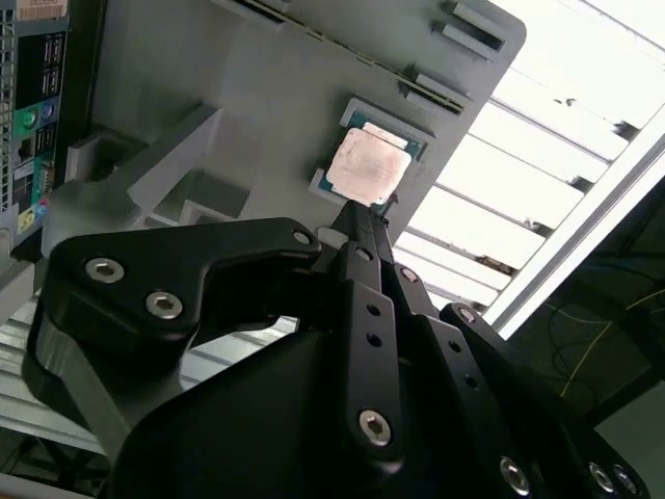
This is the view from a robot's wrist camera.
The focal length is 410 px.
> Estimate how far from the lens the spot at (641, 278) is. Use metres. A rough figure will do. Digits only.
1.24
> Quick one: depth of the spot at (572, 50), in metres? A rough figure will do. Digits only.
0.23
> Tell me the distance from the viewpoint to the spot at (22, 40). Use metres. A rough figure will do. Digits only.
0.19
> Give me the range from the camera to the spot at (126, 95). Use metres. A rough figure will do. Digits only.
0.25
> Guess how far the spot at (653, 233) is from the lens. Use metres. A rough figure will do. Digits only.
1.14
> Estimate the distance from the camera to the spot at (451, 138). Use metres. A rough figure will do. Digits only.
0.26
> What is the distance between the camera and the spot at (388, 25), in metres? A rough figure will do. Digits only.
0.22
